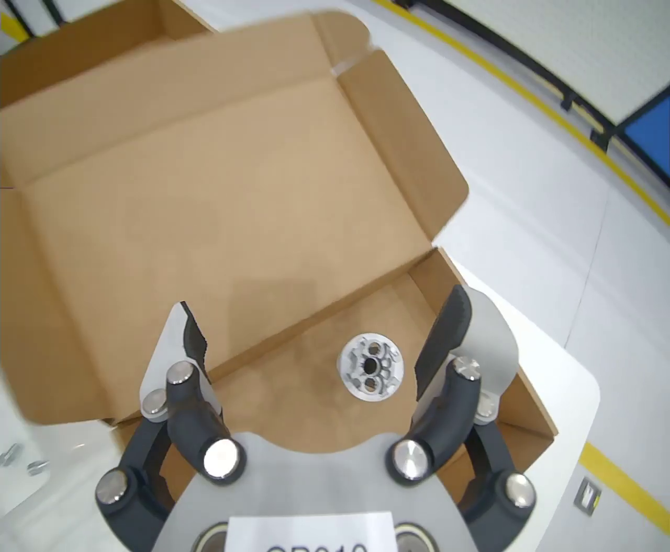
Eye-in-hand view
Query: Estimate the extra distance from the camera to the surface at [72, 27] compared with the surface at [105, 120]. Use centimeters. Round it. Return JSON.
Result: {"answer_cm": 9}
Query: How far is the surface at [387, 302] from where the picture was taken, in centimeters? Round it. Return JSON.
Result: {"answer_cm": 28}
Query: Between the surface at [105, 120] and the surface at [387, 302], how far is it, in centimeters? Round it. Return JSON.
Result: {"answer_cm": 31}
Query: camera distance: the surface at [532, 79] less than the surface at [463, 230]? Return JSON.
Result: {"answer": false}
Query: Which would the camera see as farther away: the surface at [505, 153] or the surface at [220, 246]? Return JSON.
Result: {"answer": "surface at [505, 153]"}
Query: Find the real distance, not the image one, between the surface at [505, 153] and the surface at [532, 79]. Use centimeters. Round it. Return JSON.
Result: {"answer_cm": 68}
